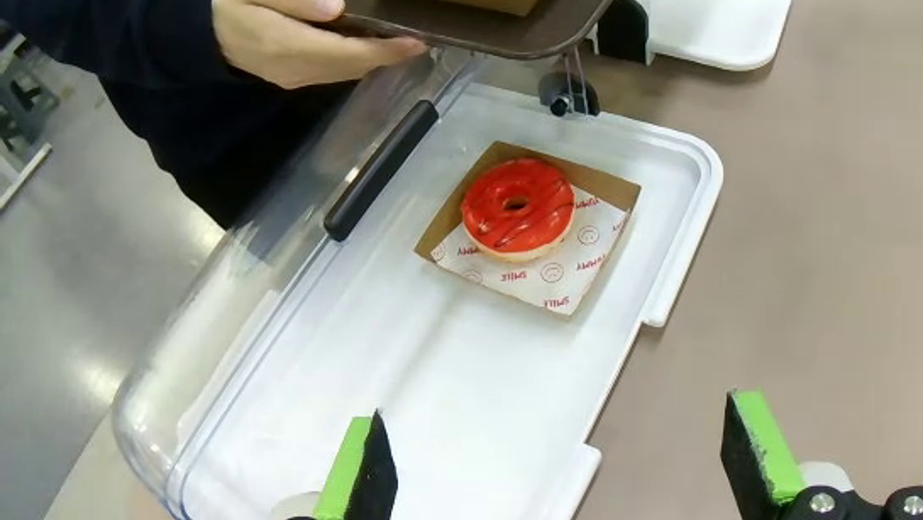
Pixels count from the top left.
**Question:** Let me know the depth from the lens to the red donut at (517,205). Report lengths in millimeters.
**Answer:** Approximately 495 mm

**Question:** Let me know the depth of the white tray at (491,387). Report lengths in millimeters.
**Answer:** Approximately 439 mm

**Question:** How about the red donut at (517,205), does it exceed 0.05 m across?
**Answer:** Yep

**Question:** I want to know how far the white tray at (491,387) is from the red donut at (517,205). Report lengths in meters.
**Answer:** Approximately 0.147 m

